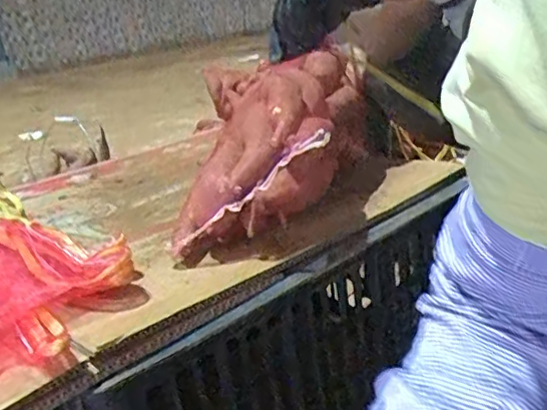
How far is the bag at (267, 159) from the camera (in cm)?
53.5
